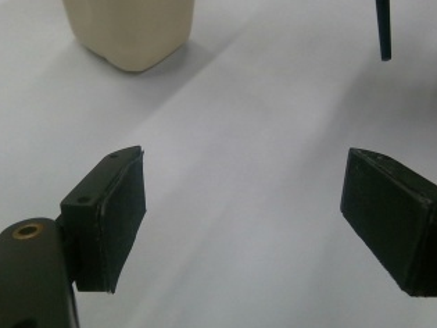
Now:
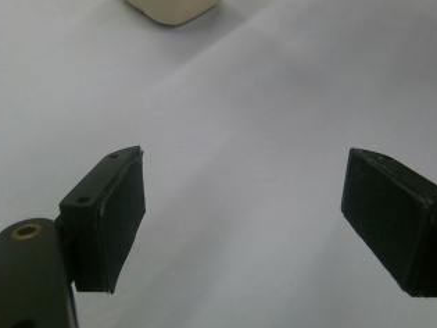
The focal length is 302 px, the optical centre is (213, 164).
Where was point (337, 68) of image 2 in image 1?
[309, 101]
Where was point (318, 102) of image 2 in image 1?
[293, 140]
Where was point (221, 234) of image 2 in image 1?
[203, 300]
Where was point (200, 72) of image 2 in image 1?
[170, 120]
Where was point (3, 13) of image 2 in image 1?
out of view
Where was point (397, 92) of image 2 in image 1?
[370, 121]
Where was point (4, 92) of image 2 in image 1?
out of view
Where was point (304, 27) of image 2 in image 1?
[273, 59]
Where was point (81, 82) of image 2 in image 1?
[45, 144]
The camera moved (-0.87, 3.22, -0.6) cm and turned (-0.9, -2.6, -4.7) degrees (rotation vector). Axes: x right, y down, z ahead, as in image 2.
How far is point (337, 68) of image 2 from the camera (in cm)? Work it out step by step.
In image 1: (309, 101)
Lens distortion: small
Without the rotation = (309, 101) rotated by (0.9, 2.6, 4.7) degrees = (330, 104)
Shift in y = 104 - 68 = 36 px
Pixels from centre = 104 - 164 = -60 px
Depth = (focal length * move down - pixels from centre * move ahead) / shift = (302 * 3.22 - (-60) * (-0.6)) / 36 = (972.44 - 36) / 36 = 936.44 / 36 = 26.0 cm
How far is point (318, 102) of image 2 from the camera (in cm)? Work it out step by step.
In image 1: (293, 140)
Lens distortion: small
Without the rotation = (293, 140) rotated by (0.9, 2.6, 4.7) degrees = (310, 142)
Shift in y = 142 - 102 = 40 px
Pixels from centre = 142 - 164 = -22 px
Depth = (focal length * move down - pixels from centre * move ahead) / shift = (302 * 3.22 - (-22) * (-0.6)) / 40 = (972.44 - 13.2) / 40 = 959.24 / 40 = 24.0 cm
